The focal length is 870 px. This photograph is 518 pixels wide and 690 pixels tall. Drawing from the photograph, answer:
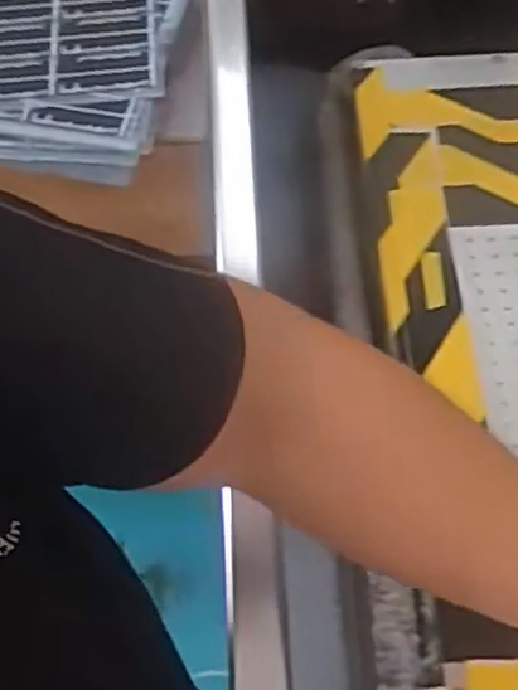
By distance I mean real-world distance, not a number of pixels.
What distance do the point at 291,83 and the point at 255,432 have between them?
2.317ft

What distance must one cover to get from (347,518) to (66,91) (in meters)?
0.545

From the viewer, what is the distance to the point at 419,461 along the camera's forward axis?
36.9cm

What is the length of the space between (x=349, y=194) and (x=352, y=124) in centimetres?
7.5

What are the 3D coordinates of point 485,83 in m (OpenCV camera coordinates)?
(0.192, -0.221, 0.735)

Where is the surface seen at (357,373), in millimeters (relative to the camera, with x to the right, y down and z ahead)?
(40, 11, 361)

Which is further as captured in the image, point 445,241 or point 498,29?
point 498,29

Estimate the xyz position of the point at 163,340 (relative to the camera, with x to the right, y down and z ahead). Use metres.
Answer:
(-0.037, -0.002, 0.332)

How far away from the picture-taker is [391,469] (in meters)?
0.369

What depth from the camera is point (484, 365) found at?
59.9 cm

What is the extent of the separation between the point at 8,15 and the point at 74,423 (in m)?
0.639

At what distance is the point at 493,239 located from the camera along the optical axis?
2.124ft

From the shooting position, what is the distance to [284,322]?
35.6 cm

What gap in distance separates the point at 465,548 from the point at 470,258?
1.019 ft

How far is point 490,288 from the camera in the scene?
631 millimetres

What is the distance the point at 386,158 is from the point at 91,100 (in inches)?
10.94

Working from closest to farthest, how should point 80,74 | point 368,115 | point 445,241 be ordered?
point 445,241
point 368,115
point 80,74

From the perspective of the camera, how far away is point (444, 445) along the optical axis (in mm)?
369

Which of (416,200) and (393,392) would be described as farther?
(416,200)

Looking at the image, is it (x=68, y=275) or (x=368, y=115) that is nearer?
(x=68, y=275)

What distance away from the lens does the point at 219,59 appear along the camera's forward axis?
0.758 m

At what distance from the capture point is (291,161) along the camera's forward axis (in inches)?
39.35

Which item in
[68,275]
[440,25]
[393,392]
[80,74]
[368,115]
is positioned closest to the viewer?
[68,275]
